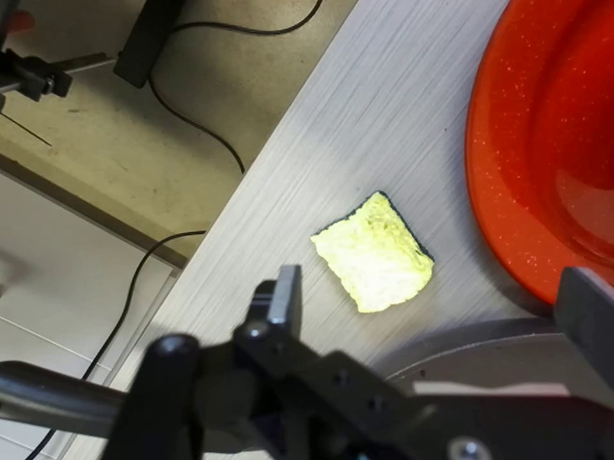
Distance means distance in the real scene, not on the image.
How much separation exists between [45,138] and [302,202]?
1.209 m

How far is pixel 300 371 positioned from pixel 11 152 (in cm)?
144.6

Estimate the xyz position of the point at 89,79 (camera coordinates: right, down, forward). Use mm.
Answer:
(-531, -369, 1187)

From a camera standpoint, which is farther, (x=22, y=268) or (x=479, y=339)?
(x=22, y=268)

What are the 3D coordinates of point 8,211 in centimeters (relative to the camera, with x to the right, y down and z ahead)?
(-67.9, -4.3, 112.0)

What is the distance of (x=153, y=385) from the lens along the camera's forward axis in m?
0.099

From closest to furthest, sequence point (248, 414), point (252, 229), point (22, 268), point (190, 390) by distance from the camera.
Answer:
point (190, 390) → point (248, 414) → point (252, 229) → point (22, 268)

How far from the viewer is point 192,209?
1.324 m

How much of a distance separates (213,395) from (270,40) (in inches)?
43.97

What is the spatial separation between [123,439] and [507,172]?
22.9 centimetres

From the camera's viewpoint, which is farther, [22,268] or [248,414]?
[22,268]

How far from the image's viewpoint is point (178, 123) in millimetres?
1220

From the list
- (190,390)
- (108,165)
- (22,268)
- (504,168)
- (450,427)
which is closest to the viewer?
(450,427)

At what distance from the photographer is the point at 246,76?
3.798 feet

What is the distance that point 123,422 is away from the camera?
90mm

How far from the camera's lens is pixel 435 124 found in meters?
0.259

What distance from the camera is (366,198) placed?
0.924 ft

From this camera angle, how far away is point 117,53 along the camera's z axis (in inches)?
45.24

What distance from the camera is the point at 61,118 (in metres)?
1.237

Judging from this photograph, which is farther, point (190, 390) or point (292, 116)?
point (292, 116)

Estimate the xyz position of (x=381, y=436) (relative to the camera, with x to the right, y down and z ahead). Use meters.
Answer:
(0.012, 0.035, 0.078)

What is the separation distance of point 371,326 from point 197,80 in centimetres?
100.0

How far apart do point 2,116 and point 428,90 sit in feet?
4.347
